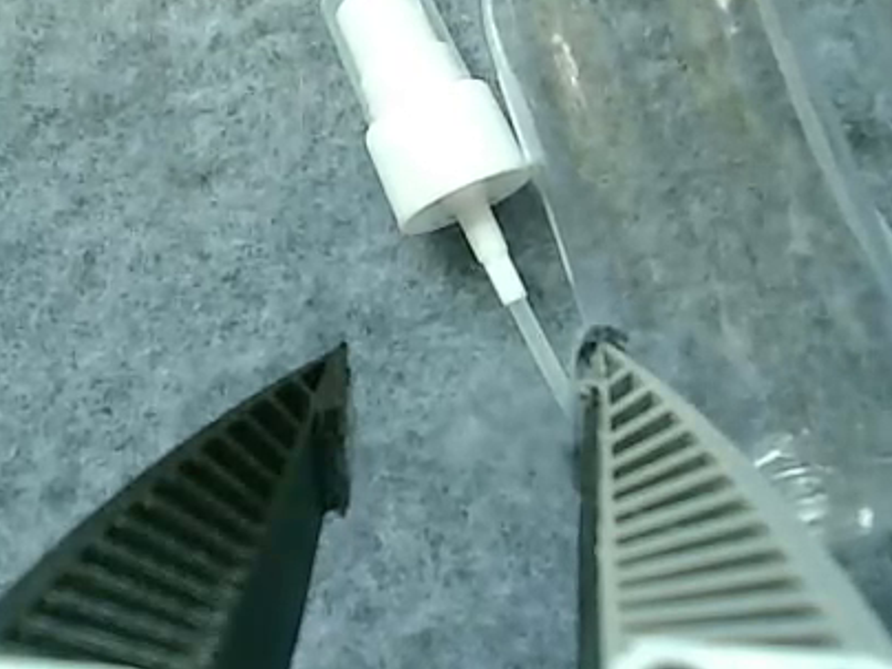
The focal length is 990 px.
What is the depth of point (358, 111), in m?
0.174
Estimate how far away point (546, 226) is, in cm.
16.5
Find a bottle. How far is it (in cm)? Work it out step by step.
Location: (703, 204)
Edges: (550, 213), (820, 110)
Size in pixels = sqrt((820 - 550)^2 + (213 - 110)^2) = 289 px
Real size: about 4.5 cm
Depth = focal length * real size / size in pixels = 990 * 4.5 / 289 = 15.4 cm
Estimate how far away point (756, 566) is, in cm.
8.8
